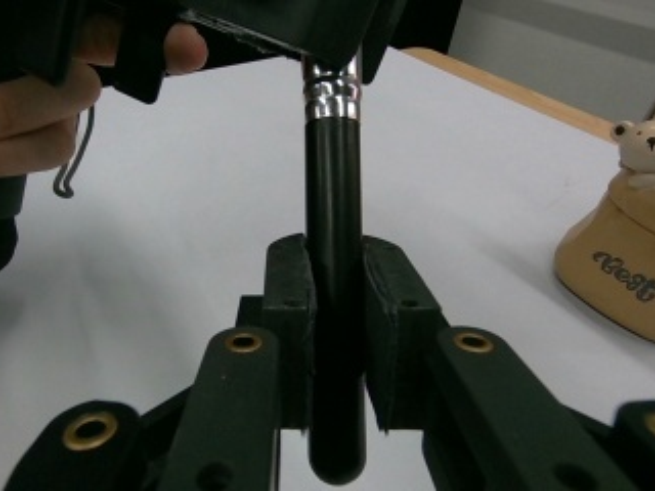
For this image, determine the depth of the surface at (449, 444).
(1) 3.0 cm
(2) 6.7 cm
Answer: 2
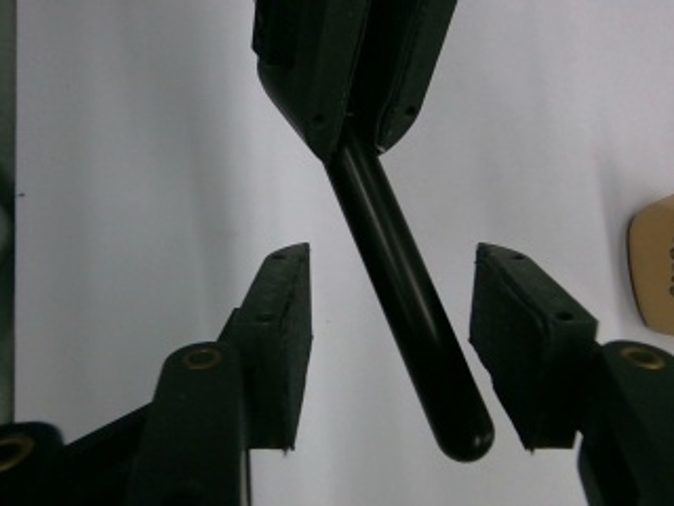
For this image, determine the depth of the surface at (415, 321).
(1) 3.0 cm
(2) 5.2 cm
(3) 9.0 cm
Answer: 3
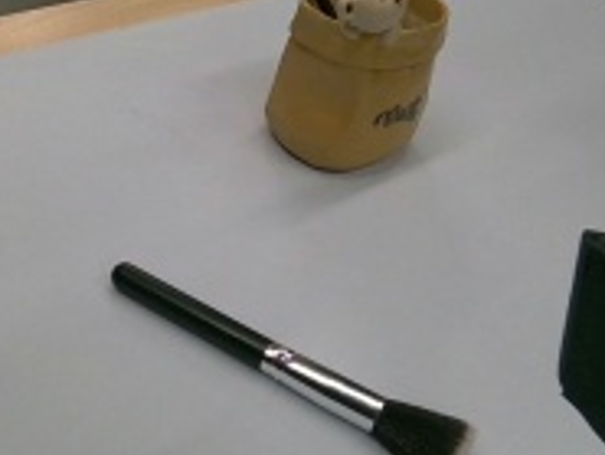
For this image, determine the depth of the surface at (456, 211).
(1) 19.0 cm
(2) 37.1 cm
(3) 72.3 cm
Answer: 2
